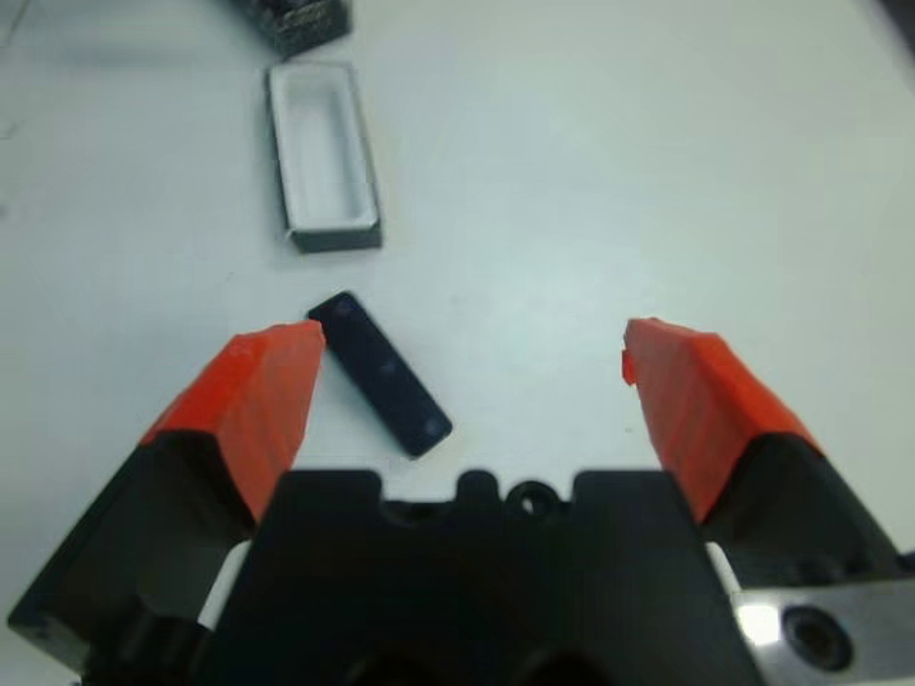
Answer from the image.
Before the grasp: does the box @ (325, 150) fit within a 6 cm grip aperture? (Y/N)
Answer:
Y
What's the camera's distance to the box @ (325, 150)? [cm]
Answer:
21.7 cm
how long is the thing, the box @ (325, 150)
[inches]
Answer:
4.1 in
